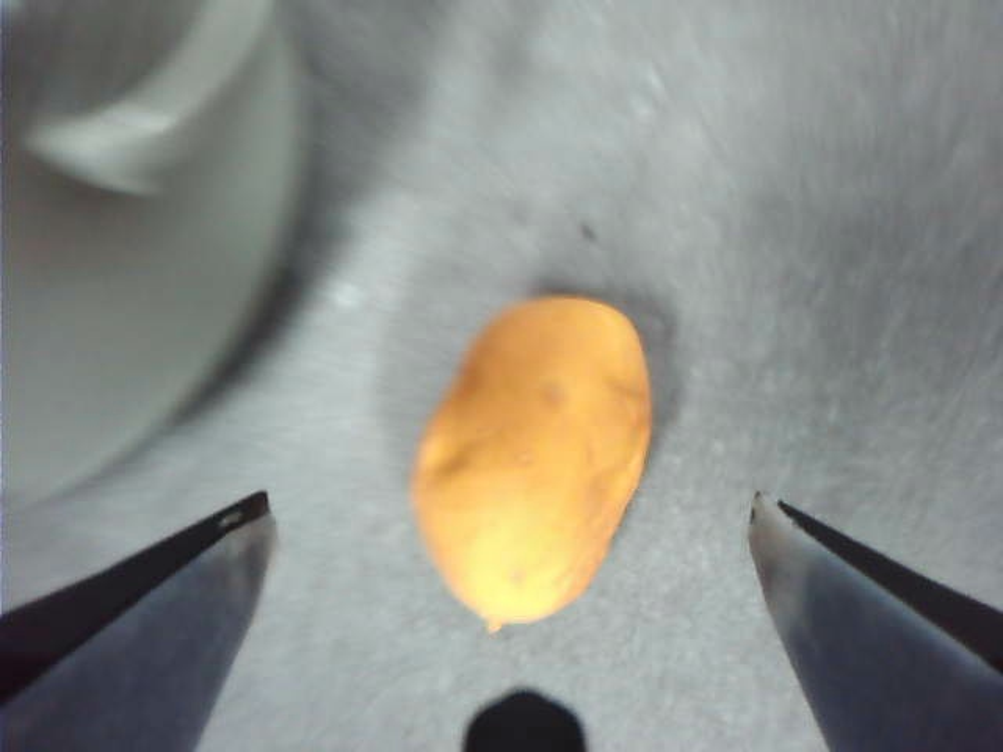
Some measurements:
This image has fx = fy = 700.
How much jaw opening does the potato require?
60 mm
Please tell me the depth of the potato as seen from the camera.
183 mm
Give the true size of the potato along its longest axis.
92 mm
